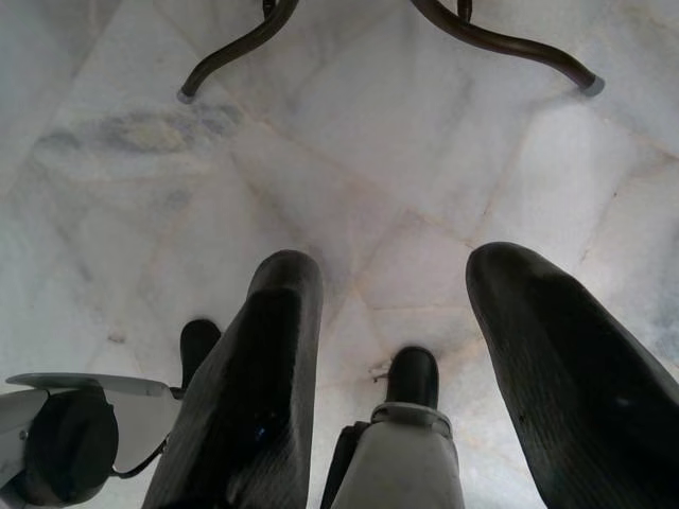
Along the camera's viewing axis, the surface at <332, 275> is 65.8cm out.
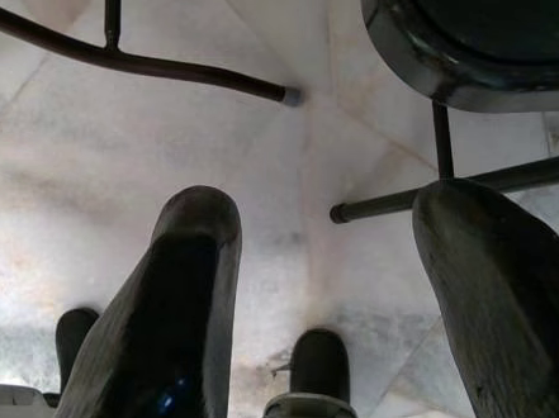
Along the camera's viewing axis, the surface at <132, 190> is 66.4cm out.
